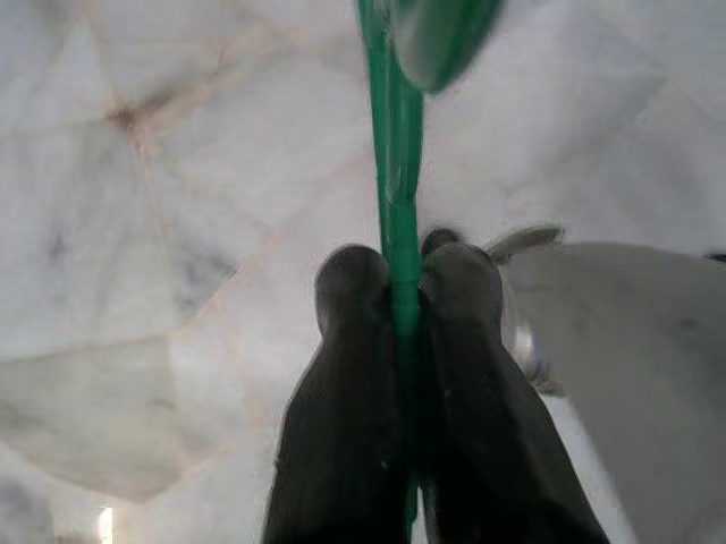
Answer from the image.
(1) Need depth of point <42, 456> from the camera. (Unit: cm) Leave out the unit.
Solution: 67.1
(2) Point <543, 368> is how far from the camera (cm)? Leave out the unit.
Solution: 21.0
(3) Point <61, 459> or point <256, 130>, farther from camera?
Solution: point <61, 459>
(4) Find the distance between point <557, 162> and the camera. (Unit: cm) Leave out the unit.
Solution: 57.3
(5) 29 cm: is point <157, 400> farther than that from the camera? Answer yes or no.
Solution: Yes
